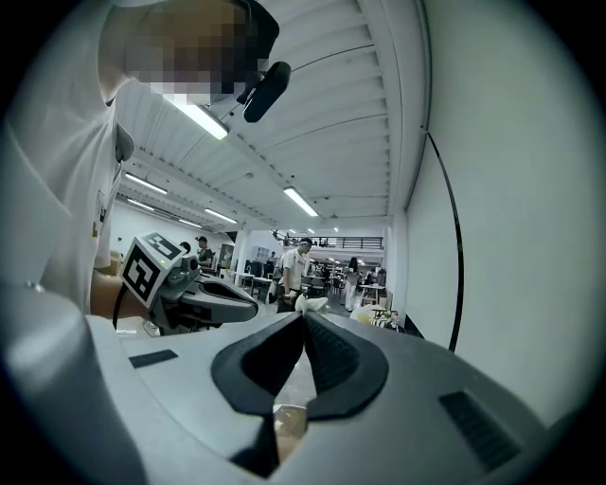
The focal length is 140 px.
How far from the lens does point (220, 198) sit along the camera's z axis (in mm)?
3282

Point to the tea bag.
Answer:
(308,304)

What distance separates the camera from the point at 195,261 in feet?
0.64

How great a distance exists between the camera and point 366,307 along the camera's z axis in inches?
120.44

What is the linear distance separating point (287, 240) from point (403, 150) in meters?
3.77

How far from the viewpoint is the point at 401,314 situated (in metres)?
1.94

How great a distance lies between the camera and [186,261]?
0.571 feet

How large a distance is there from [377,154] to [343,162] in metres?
0.51

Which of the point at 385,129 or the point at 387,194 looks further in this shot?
the point at 387,194

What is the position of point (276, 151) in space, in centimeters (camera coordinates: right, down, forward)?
(-42.3, -133.4, 187.8)

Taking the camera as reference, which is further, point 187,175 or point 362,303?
point 362,303

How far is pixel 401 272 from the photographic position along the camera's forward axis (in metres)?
2.11

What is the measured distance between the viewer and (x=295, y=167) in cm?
219.4

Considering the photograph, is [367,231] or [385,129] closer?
[385,129]

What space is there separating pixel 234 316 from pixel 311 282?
15.679ft

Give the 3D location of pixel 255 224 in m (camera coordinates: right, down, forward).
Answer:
(-1.597, -0.531, 4.441)

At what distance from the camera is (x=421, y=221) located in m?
1.43

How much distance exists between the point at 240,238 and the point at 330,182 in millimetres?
3605
